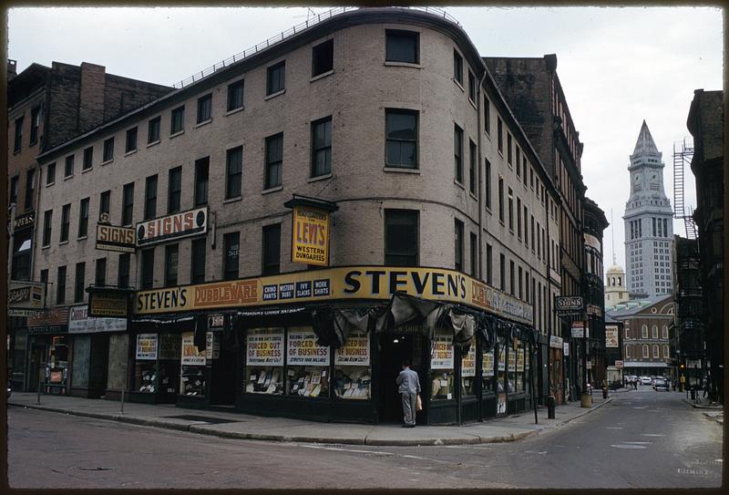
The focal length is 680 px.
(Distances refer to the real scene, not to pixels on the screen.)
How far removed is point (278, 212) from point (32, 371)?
21558 mm

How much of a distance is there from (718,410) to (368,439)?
3055cm

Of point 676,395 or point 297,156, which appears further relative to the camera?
point 676,395

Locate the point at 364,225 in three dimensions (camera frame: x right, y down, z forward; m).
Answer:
(0.01, -0.68, 21.27)

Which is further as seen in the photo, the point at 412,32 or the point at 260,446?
the point at 412,32

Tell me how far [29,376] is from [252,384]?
1984 centimetres

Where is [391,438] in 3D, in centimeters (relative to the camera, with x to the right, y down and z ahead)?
(67, 476, 1700)

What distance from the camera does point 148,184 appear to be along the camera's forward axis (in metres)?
30.3

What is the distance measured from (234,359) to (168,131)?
10.6 meters

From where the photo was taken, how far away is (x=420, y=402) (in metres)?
20.1

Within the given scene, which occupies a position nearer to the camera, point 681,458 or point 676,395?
point 681,458

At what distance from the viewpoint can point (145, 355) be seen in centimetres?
2883

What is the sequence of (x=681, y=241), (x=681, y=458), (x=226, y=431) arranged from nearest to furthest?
(x=681, y=458), (x=226, y=431), (x=681, y=241)

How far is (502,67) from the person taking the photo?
47.2m

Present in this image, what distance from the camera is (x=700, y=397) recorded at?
63.2 m

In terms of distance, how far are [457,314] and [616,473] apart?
377 inches

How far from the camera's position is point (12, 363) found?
124 feet

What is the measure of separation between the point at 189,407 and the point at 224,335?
3.93m

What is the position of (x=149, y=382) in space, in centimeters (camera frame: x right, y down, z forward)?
(-898, 565, 2847)

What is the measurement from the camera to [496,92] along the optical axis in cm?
2909

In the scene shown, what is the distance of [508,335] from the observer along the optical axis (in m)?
27.8

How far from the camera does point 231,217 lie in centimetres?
2572

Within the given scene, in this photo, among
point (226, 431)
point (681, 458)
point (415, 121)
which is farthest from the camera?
point (415, 121)
